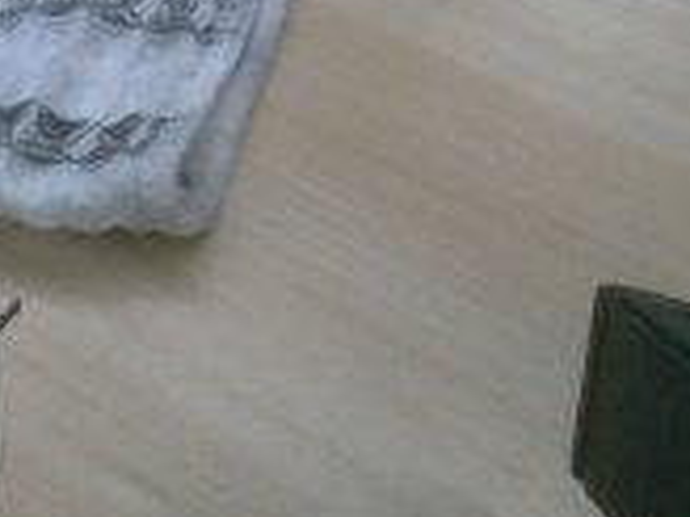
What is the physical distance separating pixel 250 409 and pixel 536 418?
0.042m

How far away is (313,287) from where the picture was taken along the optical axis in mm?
147

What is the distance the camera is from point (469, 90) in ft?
0.556

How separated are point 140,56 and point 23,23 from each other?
0.95 inches

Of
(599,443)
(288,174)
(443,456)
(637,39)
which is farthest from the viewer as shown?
(637,39)

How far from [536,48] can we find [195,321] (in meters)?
0.082

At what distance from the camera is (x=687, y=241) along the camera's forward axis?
0.157 m

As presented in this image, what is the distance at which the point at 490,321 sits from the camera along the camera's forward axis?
14.7 centimetres

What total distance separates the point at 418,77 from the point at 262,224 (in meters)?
0.042

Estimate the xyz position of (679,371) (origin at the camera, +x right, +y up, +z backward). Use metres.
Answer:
(0.029, -0.010, -0.086)

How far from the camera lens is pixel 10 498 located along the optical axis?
12.6 cm

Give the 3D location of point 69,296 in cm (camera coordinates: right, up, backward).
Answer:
(-4.5, -0.6, -14.3)

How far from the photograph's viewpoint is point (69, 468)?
0.129 m

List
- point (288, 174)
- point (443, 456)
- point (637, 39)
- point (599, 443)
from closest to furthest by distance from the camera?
point (599, 443) < point (443, 456) < point (288, 174) < point (637, 39)

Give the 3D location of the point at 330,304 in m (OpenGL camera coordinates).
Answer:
(-0.003, -0.007, -0.146)

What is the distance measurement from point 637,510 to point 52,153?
9.7cm

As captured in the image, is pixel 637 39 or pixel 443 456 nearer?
pixel 443 456

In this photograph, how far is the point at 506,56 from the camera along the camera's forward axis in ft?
0.570

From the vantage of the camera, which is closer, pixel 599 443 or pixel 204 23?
pixel 599 443

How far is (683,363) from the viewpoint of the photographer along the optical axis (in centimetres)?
8.5

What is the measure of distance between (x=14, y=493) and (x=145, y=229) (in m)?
0.044

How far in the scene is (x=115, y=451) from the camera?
5.17 inches
